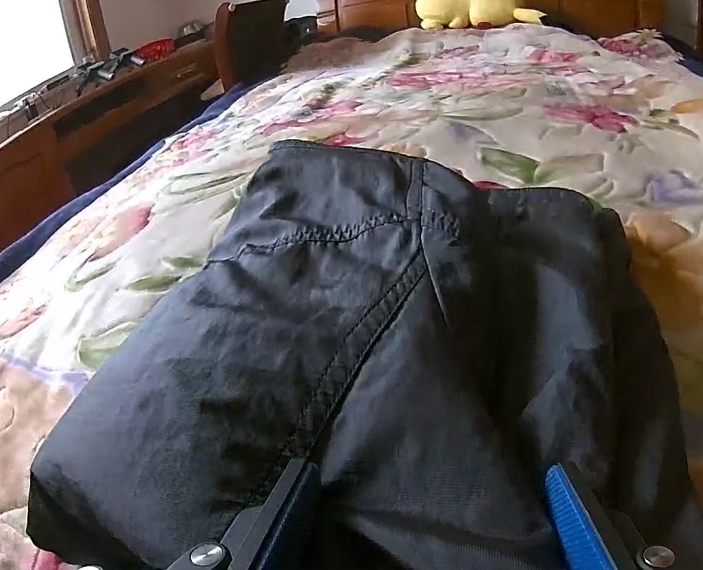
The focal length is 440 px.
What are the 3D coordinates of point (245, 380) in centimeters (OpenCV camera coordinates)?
(-3.8, 3.2, 15.0)

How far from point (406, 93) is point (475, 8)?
0.807 metres

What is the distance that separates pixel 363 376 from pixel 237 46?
1526mm

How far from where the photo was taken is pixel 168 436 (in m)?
0.135

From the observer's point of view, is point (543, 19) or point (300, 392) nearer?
point (300, 392)

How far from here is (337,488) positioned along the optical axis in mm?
116

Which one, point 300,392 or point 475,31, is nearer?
point 300,392

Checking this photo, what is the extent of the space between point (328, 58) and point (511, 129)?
3.785ft

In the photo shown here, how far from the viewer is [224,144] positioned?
903mm

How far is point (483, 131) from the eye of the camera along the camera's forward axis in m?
0.609

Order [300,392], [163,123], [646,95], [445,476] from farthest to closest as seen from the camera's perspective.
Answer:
[163,123] > [646,95] > [300,392] > [445,476]

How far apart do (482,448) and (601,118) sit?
2.291 feet

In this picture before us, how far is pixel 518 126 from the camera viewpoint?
0.608 m

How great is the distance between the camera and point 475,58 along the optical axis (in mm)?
1173

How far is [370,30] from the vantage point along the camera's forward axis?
1.594m

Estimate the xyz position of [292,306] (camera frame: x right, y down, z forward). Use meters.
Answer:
(-0.024, 0.008, 0.179)

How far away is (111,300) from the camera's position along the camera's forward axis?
477 mm

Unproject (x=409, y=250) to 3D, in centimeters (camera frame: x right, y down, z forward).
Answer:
(2.5, -1.6, 19.6)

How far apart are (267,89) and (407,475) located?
1.369m

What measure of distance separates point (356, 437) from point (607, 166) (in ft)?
1.668

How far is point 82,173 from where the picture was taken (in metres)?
1.328

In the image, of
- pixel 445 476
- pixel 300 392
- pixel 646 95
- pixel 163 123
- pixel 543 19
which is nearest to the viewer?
pixel 445 476

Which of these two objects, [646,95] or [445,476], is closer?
[445,476]
